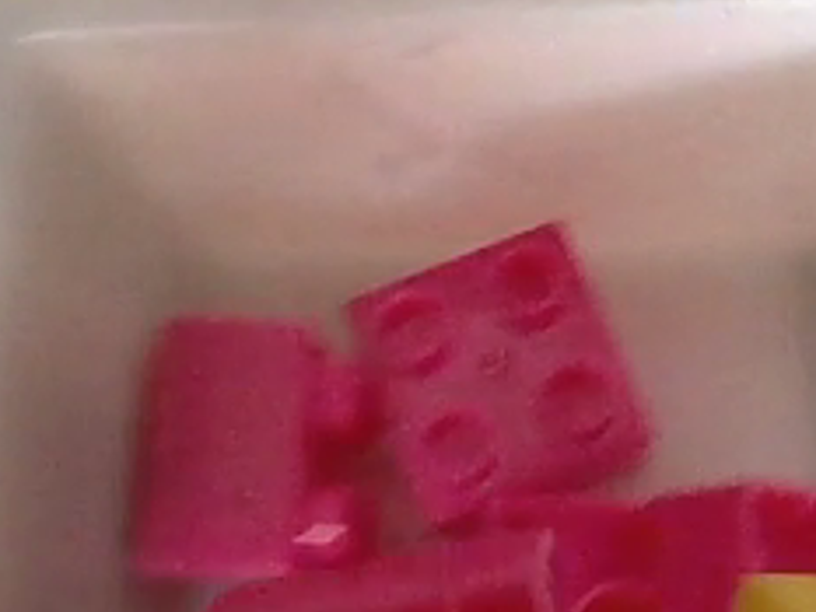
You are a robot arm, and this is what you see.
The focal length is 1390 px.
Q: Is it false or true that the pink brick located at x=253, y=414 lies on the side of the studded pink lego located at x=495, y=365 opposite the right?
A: True.
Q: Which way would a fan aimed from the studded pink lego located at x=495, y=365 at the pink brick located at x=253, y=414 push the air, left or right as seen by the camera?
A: Left.
